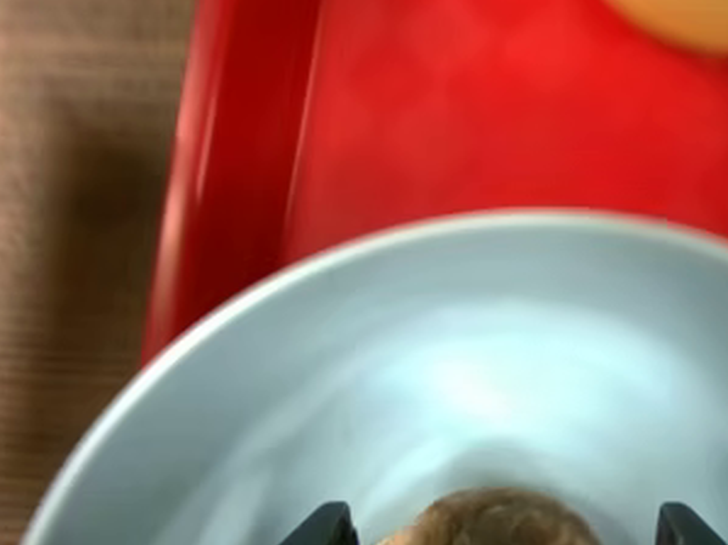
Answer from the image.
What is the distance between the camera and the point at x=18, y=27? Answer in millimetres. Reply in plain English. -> In this image, the depth of the point at x=18, y=27 is roughly 142 mm.
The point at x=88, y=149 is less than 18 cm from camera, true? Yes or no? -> Yes.
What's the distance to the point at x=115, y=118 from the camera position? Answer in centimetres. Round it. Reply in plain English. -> Seen from the camera, the point at x=115, y=118 lies at a depth of 14 cm.
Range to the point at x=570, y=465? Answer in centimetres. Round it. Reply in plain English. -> Along the camera's viewing axis, the point at x=570, y=465 is 13 cm out.
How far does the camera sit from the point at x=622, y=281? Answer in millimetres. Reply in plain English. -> Measured from the camera, the point at x=622, y=281 is 97 mm away.
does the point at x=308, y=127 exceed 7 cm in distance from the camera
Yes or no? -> Yes.
